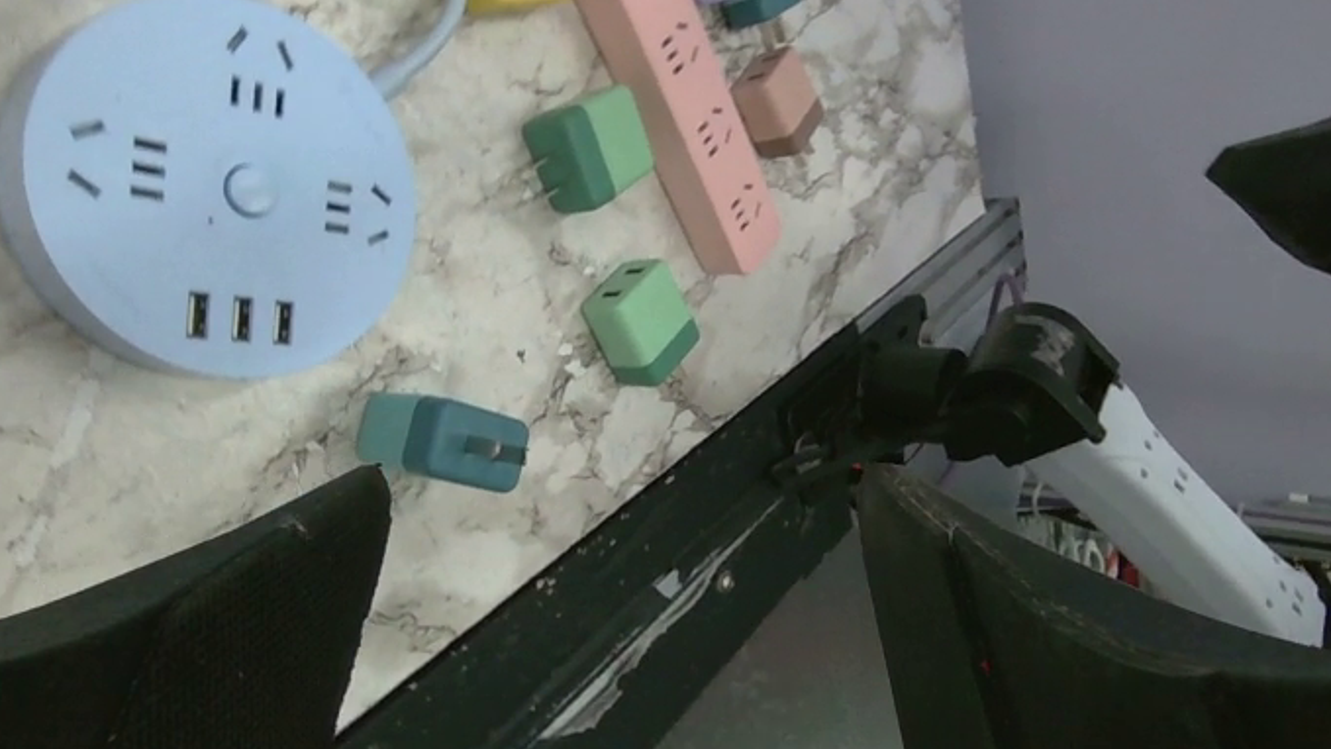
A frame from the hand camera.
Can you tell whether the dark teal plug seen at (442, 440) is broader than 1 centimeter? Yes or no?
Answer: Yes.
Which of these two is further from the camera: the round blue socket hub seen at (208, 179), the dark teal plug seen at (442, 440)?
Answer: The dark teal plug.
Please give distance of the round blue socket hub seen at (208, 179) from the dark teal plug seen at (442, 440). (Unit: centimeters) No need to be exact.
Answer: 10 centimeters.
